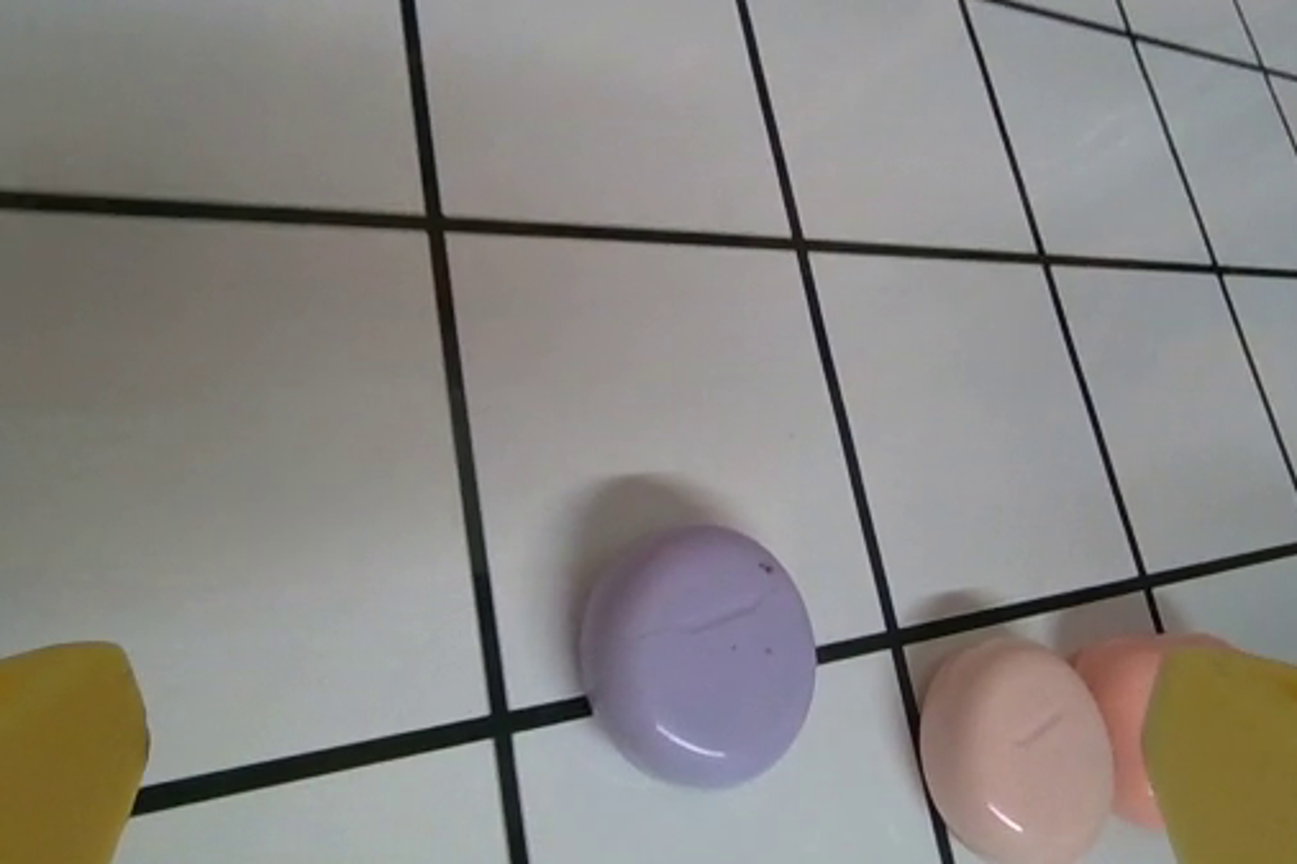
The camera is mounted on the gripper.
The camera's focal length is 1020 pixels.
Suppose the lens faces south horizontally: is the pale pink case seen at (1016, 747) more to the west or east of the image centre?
west

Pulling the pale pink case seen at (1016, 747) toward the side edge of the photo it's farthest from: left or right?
left

